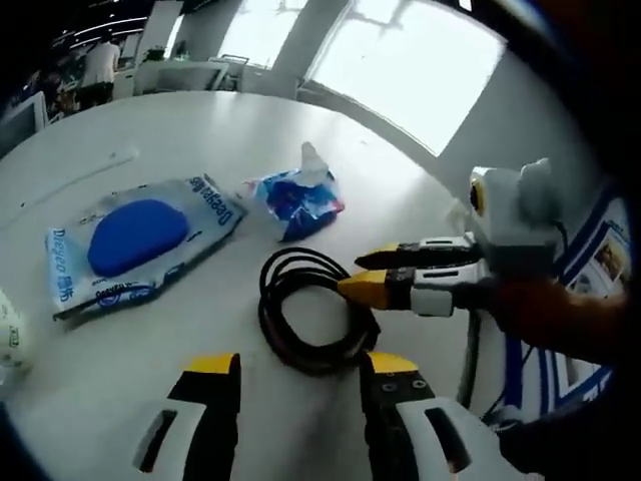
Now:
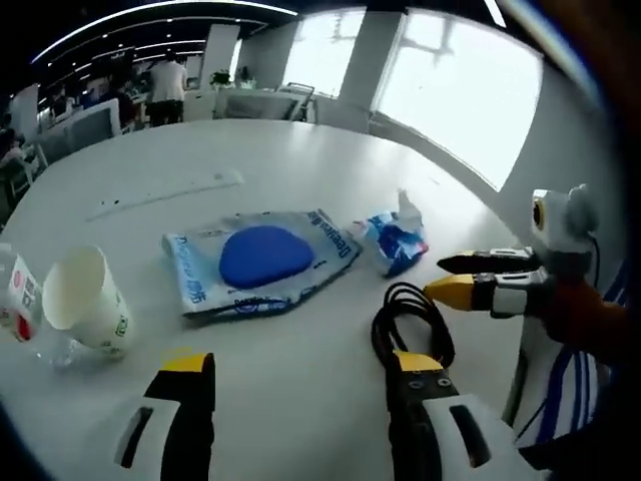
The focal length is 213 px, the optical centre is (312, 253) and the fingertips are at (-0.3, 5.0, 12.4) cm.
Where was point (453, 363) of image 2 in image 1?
[380, 341]
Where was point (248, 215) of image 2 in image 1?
[124, 192]
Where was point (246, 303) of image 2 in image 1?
[108, 294]
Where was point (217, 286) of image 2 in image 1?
[85, 279]
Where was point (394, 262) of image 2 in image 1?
[289, 223]
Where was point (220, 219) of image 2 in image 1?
[97, 202]
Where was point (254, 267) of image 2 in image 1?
[121, 250]
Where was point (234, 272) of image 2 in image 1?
[101, 259]
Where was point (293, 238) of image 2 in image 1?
[169, 210]
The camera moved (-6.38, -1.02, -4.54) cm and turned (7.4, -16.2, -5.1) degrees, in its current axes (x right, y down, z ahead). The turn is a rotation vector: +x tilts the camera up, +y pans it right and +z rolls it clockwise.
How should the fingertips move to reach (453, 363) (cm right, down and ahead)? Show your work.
In image 1: (380, 341)
Lens distortion: too large to triangulate
Estimated depth ≈ 18.7 cm
Right of the camera ≈ 16.9 cm
Down from the camera ≈ 13.1 cm
Offset = (right, down, depth) - fingertips = (16.9, 13.1, 18.7) - (-0.3, 5.0, 12.4) = (17.2, 8.1, 6.3) cm
Between the fingers? no
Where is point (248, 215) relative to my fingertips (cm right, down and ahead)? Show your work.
In image 1: (124, 192)
Lens distortion: too large to triangulate
Estimated depth ≈ 25.9 cm
Right of the camera ≈ -8.0 cm
Down from the camera ≈ -4.7 cm
Offset = (right, down, depth) - fingertips = (-8.0, -4.7, 25.9) - (-0.3, 5.0, 12.4) = (-7.7, -9.7, 13.5) cm
Between the fingers? no
